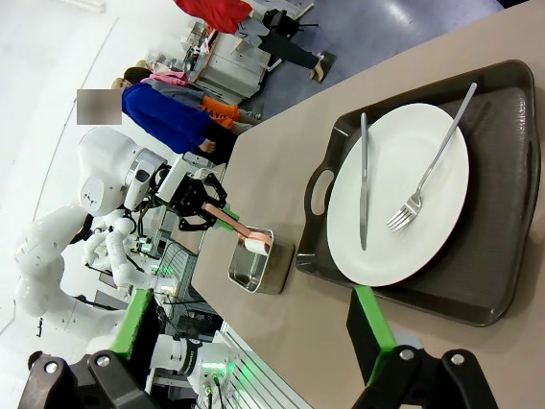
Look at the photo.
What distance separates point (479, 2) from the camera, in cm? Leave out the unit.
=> 142.5
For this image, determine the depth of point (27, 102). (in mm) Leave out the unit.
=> 3722
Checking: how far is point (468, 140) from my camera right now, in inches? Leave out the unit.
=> 14.8
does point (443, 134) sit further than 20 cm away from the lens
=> yes
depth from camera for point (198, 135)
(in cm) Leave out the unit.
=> 236.2
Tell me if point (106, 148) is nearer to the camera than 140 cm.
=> yes
